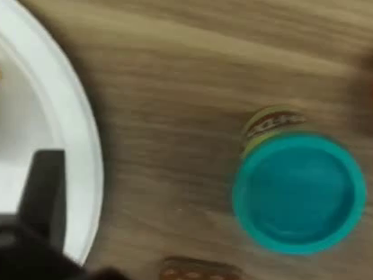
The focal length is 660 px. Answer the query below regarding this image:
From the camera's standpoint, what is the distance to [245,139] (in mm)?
298

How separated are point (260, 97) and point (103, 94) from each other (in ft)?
0.241

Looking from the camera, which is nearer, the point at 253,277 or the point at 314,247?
the point at 314,247

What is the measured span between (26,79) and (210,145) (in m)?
0.093

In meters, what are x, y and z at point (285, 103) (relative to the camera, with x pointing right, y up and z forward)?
(0.045, 0.017, 0.310)

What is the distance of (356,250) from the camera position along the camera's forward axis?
0.339m

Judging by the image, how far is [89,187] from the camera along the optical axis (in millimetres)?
305

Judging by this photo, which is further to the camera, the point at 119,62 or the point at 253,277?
the point at 253,277

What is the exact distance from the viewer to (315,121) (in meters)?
0.313

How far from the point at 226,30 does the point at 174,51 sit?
0.025 metres

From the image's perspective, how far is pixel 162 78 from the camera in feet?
1.002

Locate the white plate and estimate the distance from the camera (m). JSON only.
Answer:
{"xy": [74, 115], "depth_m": 0.293}

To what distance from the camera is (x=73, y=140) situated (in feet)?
0.976

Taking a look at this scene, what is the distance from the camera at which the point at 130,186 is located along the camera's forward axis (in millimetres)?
327

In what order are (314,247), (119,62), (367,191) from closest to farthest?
(314,247), (119,62), (367,191)

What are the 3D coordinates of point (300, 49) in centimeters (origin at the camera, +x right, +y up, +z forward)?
(5.1, 4.1, 30.0)

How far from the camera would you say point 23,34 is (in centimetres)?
27.8

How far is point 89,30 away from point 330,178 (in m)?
0.123
